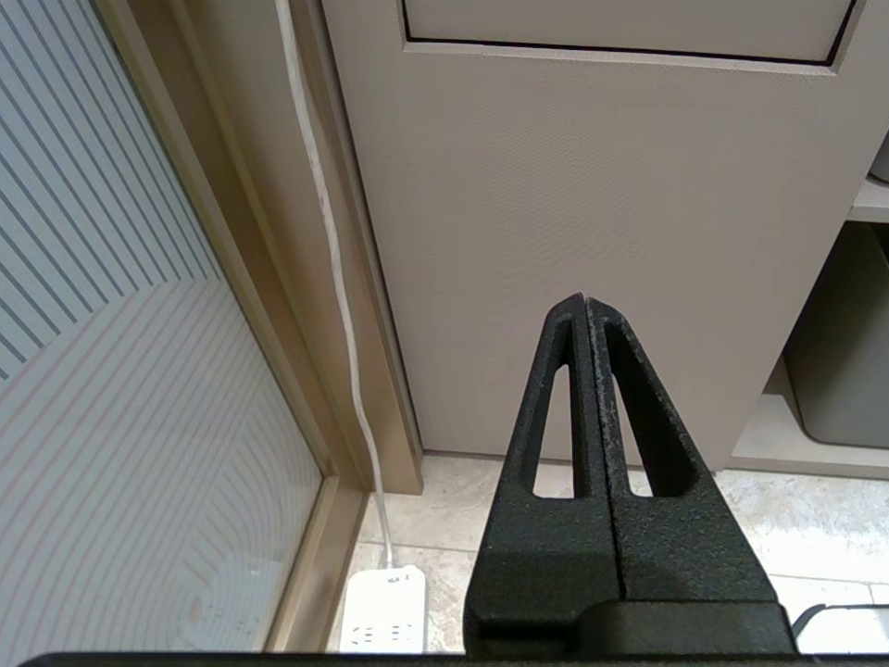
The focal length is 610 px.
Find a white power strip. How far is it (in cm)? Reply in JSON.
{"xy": [386, 591], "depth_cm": 73.0}
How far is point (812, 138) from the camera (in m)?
0.45
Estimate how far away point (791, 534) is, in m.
0.79
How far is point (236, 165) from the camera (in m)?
0.45
